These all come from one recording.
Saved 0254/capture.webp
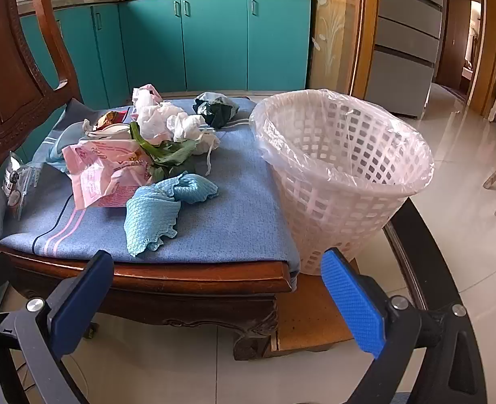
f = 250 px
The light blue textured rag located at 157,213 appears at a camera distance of twenty-two centimetres.
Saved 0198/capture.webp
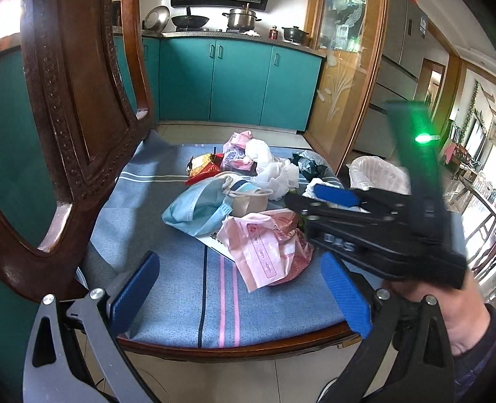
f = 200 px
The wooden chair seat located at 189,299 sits nineteen centimetres from the camera.
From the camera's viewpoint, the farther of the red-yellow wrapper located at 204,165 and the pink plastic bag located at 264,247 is the red-yellow wrapper.
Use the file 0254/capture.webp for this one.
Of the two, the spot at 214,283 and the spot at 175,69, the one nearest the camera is the spot at 214,283.
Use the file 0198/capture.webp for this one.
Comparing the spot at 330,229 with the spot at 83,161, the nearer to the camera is the spot at 330,229.
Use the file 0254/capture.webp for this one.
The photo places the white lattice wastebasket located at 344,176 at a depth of twenty-four centimetres.
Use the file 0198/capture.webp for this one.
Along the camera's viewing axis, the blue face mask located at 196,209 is twenty centimetres out.
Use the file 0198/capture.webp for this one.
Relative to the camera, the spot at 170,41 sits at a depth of ninety-nine centimetres.
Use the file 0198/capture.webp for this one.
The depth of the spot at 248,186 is twenty-nine centimetres.
